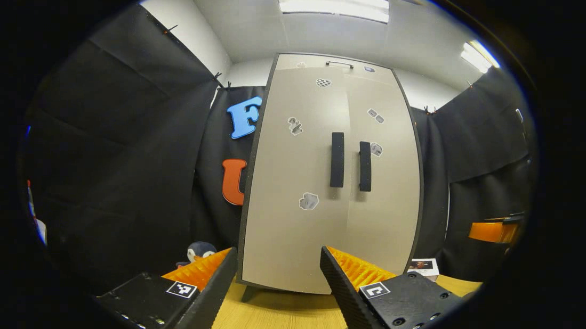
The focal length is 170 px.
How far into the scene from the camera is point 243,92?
1.083m

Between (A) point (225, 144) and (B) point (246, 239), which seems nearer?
(B) point (246, 239)

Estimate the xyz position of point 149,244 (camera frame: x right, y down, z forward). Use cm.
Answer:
(-63.6, 39.6, 47.4)

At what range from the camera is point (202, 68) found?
88.2 cm

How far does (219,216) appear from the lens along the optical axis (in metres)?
0.895

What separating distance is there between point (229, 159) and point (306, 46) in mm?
1801

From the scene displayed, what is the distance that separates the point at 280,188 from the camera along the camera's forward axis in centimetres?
40.2

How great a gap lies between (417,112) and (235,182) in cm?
143.5

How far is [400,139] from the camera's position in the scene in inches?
16.91

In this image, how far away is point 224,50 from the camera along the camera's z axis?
1.560 metres

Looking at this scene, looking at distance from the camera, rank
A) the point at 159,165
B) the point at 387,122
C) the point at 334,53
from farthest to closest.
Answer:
the point at 334,53, the point at 159,165, the point at 387,122

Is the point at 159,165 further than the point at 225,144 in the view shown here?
No

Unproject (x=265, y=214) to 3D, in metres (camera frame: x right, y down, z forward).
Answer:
(-0.065, 0.138, 0.390)

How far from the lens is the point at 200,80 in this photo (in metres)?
0.893

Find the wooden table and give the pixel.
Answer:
(276, 321)

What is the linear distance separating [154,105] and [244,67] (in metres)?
1.669

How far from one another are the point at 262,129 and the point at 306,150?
0.466ft

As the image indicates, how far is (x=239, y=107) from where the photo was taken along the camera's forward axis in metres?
1.026
